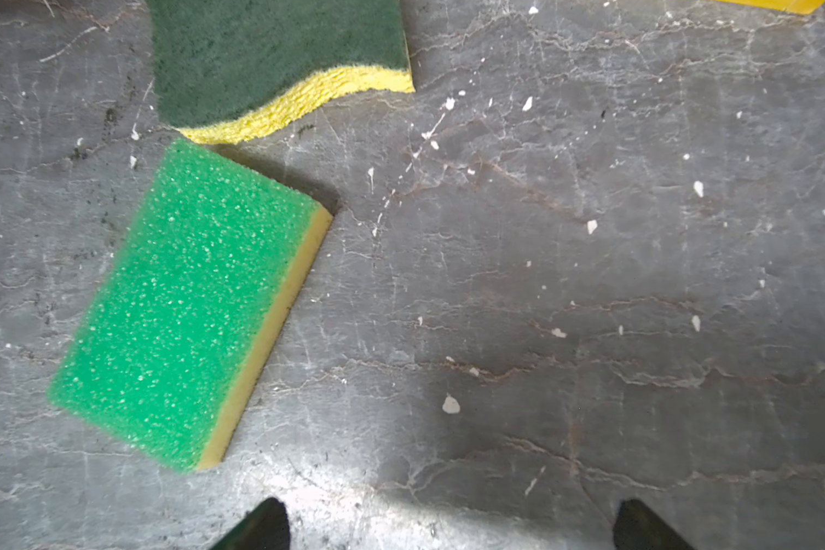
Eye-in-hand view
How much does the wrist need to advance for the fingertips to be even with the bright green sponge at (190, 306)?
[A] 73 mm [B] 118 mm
A
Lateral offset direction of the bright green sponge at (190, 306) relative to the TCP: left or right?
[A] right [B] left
B
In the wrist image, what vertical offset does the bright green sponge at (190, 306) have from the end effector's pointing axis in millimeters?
20 mm up
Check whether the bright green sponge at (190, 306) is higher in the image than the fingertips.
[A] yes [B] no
A
